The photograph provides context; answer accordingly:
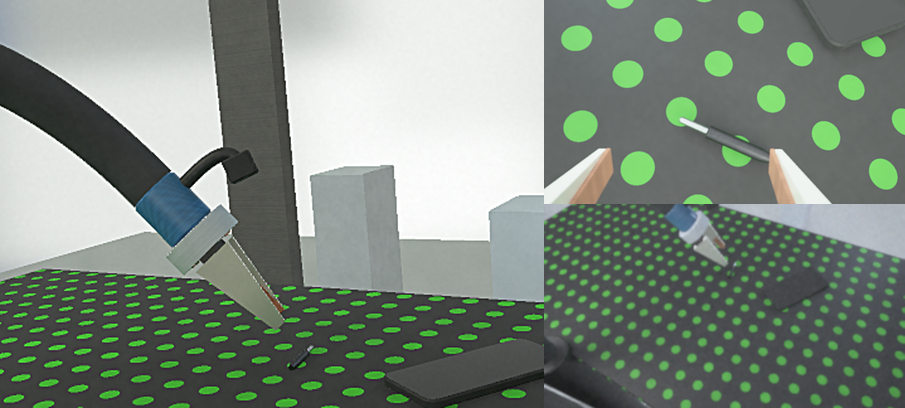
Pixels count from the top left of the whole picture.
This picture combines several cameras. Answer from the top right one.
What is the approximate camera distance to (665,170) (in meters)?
0.167

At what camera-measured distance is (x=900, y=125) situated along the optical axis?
0.659 ft

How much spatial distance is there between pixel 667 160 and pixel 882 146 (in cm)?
13.4

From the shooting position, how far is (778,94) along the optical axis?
0.635 ft

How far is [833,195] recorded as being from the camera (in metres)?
0.178

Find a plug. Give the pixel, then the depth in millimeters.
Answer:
[730, 141], 170 millimeters

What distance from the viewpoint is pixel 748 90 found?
0.191m

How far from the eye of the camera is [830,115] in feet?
0.639

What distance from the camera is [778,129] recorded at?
0.186m

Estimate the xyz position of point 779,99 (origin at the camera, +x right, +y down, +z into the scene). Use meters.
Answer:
(0.035, -0.002, 0.192)

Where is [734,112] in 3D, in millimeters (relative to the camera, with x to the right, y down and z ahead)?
(6, 7, 184)

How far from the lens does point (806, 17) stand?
21.8cm
